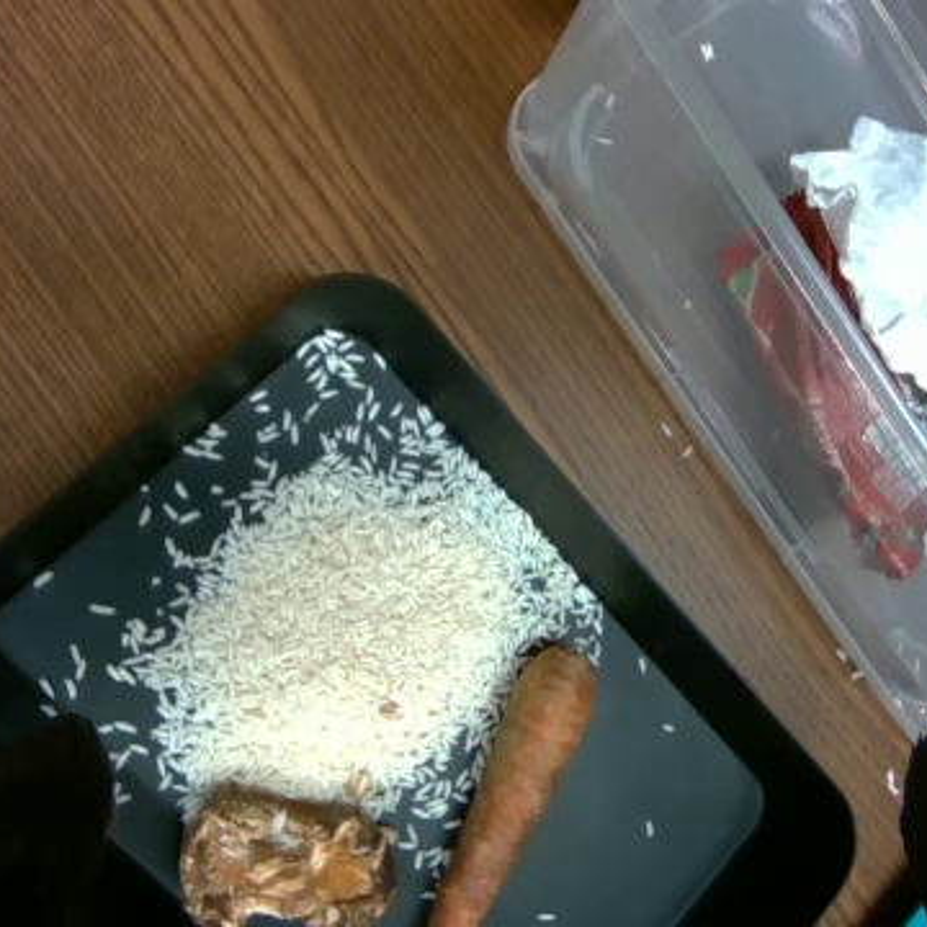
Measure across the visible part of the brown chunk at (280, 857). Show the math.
Physical span ≈ 6.3 cm
Edges: (181, 857), (390, 857)
Span in the image = 390 − 181 = 209 px
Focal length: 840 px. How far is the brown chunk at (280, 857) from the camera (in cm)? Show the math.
Depth = focal length × physical span / span in the image = 840 × 6.3 / 209 = 25.3 cm
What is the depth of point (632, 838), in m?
0.31
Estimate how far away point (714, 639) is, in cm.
32.2
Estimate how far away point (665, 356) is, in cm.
31.6
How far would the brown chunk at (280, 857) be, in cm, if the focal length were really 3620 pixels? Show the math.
Depth = focal length × physical span / span in the image = 3620 × 6.3 / 209 = 109.1 cm
